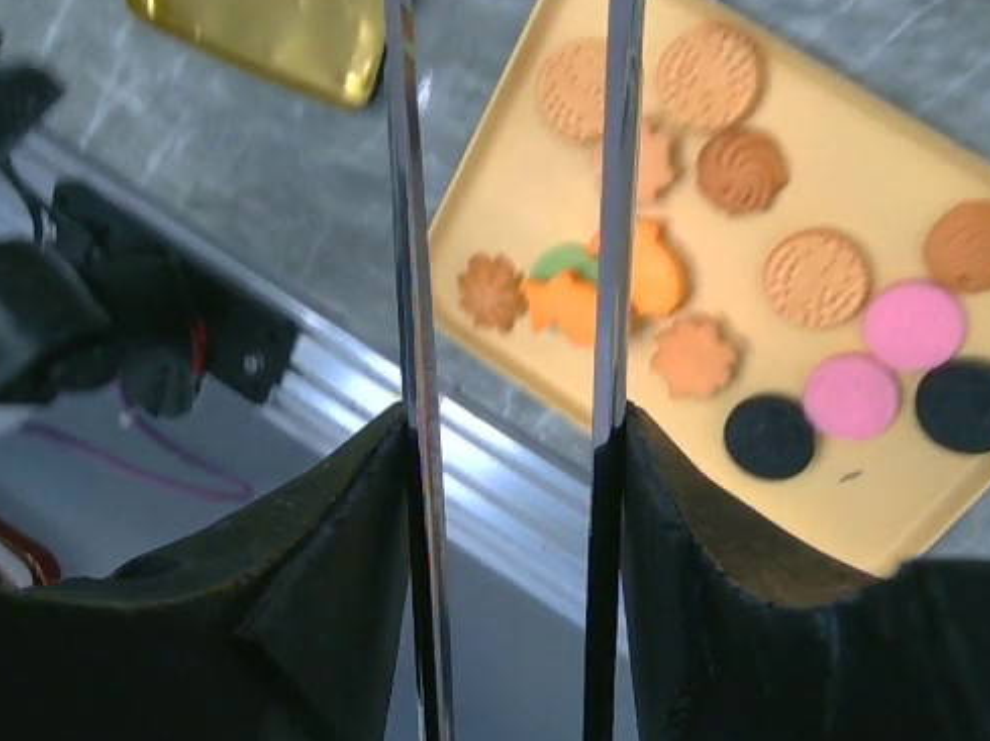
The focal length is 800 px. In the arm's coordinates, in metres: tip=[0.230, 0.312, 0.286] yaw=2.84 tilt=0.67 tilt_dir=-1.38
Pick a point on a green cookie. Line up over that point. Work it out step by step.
Green cookie: at (572, 257)
Spot straight below the gripper: (729, 214)
Offset right in the image ~ -0.080 m
Offset up in the image ~ -0.028 m
Image right, in the arm's axes = (cos(yaw), sin(yaw)) = (cos(2.84), sin(2.84)) = (-0.955, 0.297)
Image up, in the arm's axes = (-sin(yaw), cos(yaw)) = (-0.297, -0.955)
Move = offset right * image right + offset up * image up = -0.080 * (-0.955, 0.297) + (-0.028) * (-0.297, -0.955) = (0.085, 0.003) m
New position = tip + move = (0.230, 0.312) + (0.085, 0.003) = (0.315, 0.315) m
Length of the move = sqrt(0.085**2 + 0.003**2) = 0.085 m
Lined up before the move (within 0.02 m)? 0.085 >= 0.02, so no
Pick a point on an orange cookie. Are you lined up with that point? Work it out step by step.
Orange cookie: at (815, 271)
Spot straight below the gripper: (729, 214)
Offset right in the image ~ 0.041 m
Offset up in the image ~ -0.025 m
Image right, in the arm's axes = (cos(yaw), sin(yaw)) = (cos(2.84), sin(2.84)) = (-0.955, 0.297)
Image up, in the arm's axes = (-sin(yaw), cos(yaw)) = (-0.297, -0.955)
Move = offset right * image right + offset up * image up = 0.041 * (-0.955, 0.297) + (-0.025) * (-0.297, -0.955) = (-0.032, 0.036) m
New position = tip + move = (0.230, 0.312) + (-0.032, 0.036) = (0.198, 0.348) m
Length of the move = sqrt((-0.032)**2 + 0.036**2) = 0.048 m
Lined up (within 0.02 m)? 0.048 >= 0.02, so no
